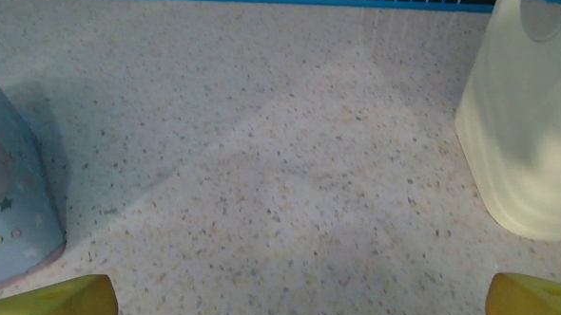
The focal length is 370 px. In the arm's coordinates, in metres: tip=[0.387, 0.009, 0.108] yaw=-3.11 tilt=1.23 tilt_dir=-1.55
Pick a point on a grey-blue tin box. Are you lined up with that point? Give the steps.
Grey-blue tin box: pixel (12, 200)
Where the gripper would land if lowered vertically: below the picture
Error right in the picture ≈ -0.138 m
Error up in the picture ≈ 0.068 m
Picture right, in the arm's axes = (cos(yaw), sin(yaw)) = (cos(-3.11), sin(-3.11)) = (-1.000, -0.032)
Picture up, in the arm's axes = (-sin(yaw), cos(yaw)) = (0.032, -1.000)
Move = error right · picture right + error up · picture up = -0.138 · (-1.000, -0.032) + 0.068 · (0.032, -1.000) = (0.140, -0.064) m
New position = tip + move = (0.387, 0.009) + (0.140, -0.064) = (0.527, -0.055) m
Length of the move = √(0.140² + (-0.064)²) = 0.154 m
Lined up (within 0.02 m)? 0.154 ≥ 0.02, so no
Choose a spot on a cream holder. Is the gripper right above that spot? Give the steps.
Cream holder: pixel (541, 115)
Where the gripper would land if lowered vertically: below the picture
Error right in the picture ≈ 0.119 m
Error up in the picture ≈ 0.100 m
Picture right, in the arm's axes = (cos(yaw), sin(yaw)) = (cos(-3.11), sin(-3.11)) = (-1.000, -0.032)
Picture up, in the arm's axes = (-sin(yaw), cos(yaw)) = (0.032, -1.000)
Move = error right · picture right + error up · picture up = 0.119 · (-1.000, -0.032) + 0.100 · (0.032, -1.000) = (-0.116, -0.104) m
New position = tip + move = (0.387, 0.009) + (-0.116, -0.104) = (0.271, -0.095) m
Length of the move = √((-0.116)² + (-0.104)²) = 0.156 m
Lined up (within 0.02 m)? 0.156 ≥ 0.02, so no
